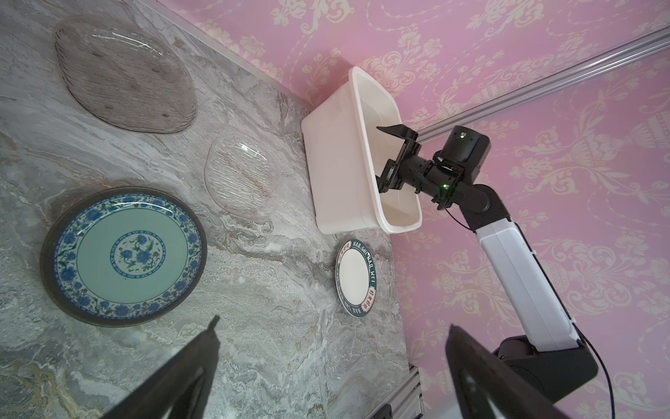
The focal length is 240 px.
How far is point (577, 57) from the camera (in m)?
0.588
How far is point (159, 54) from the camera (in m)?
0.362
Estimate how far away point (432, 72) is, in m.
0.601
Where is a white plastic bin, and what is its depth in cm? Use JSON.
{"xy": [350, 150], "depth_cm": 47.1}
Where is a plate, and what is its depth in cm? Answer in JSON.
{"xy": [124, 256], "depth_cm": 27.7}
